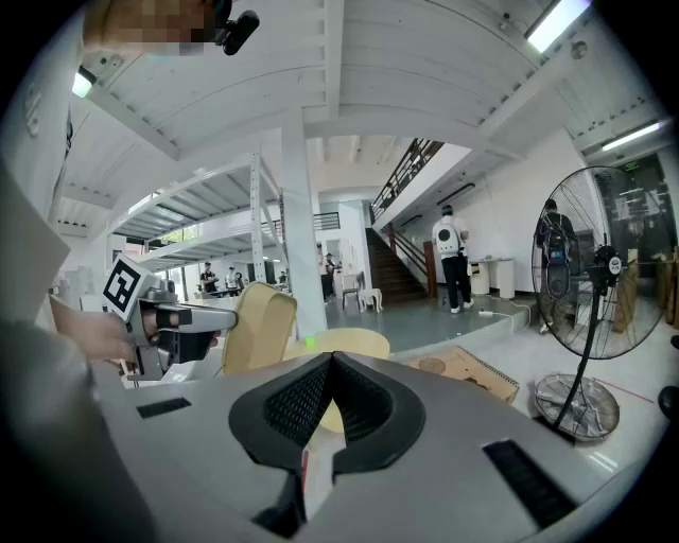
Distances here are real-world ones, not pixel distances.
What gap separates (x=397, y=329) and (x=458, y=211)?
368.0cm

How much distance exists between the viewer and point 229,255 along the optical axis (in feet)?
4.517

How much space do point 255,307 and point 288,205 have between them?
122.6 centimetres

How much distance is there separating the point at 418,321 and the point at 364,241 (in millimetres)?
1898

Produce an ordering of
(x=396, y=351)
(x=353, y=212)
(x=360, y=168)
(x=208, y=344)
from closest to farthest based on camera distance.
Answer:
1. (x=208, y=344)
2. (x=396, y=351)
3. (x=353, y=212)
4. (x=360, y=168)

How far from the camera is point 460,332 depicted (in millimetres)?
1539

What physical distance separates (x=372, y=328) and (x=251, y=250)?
1.847 m

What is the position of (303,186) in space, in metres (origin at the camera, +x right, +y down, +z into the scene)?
(-0.288, -0.730, 1.251)

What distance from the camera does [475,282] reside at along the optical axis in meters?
2.897

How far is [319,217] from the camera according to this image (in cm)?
718.9

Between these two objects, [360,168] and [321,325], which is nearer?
[321,325]

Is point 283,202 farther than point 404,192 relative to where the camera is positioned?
No

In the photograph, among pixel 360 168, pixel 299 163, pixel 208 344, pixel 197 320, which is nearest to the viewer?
pixel 197 320

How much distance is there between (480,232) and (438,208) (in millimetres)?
1573

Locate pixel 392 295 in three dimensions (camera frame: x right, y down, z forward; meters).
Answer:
(1.262, 0.541, 3.631)

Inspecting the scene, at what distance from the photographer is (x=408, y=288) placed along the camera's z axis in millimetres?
3771

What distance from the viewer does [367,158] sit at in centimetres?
657.3

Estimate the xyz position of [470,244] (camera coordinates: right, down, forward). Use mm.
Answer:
(3355, -706, 3371)

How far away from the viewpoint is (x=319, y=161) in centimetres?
667.6

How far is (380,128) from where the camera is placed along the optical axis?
1433mm

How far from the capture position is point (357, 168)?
6992mm

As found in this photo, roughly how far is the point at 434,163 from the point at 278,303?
12.119ft

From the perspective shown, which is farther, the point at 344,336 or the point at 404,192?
the point at 404,192
